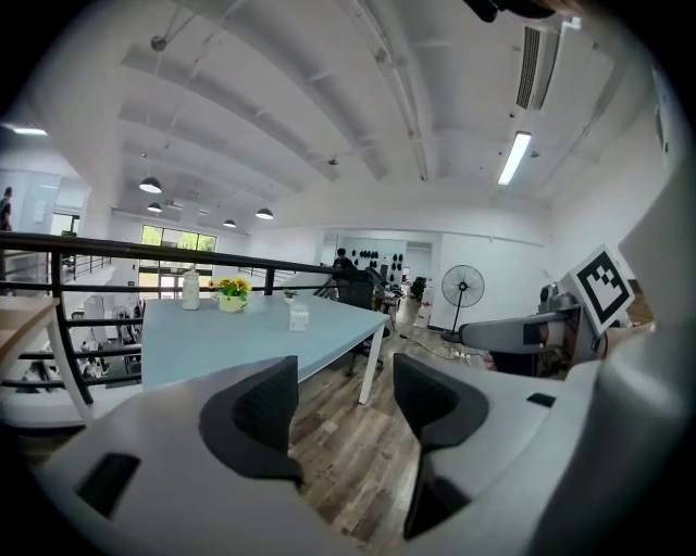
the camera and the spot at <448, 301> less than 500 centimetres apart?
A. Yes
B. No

A

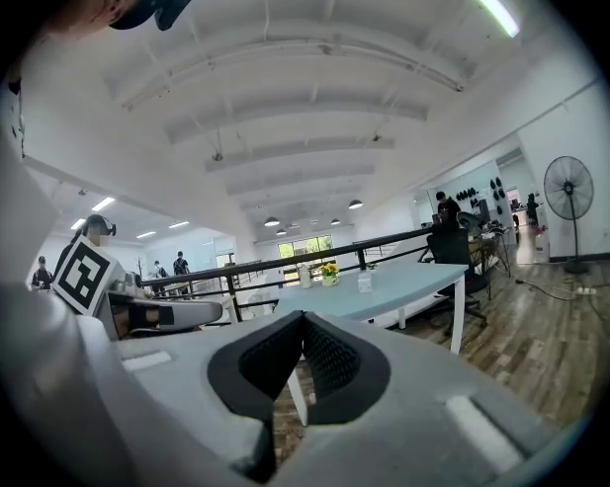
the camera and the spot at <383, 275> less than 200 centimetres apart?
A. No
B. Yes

B

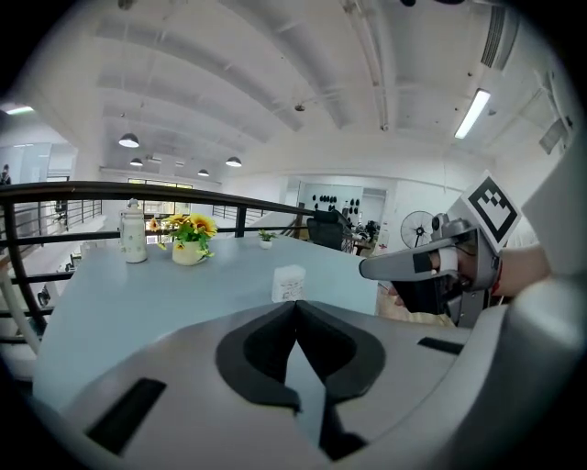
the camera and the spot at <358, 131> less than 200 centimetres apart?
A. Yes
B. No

B

